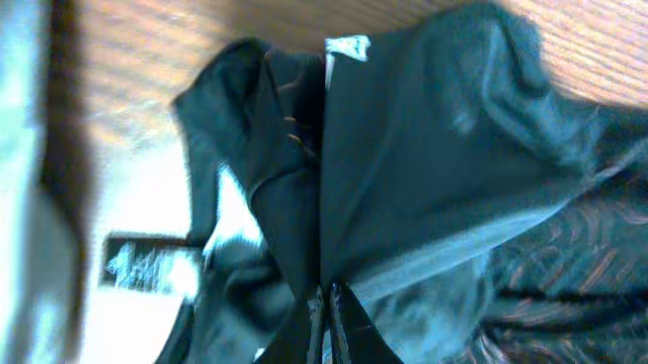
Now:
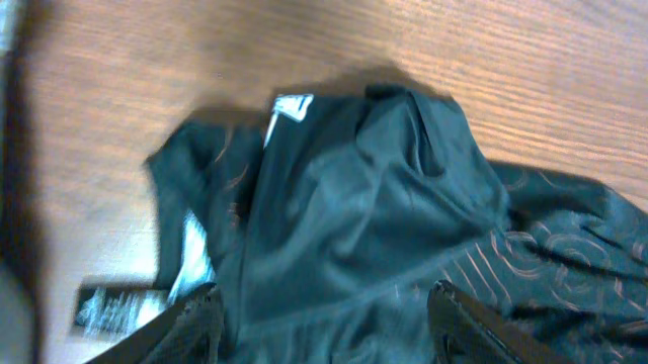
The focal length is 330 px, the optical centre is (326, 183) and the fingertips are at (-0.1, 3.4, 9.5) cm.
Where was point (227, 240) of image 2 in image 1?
[280, 193]
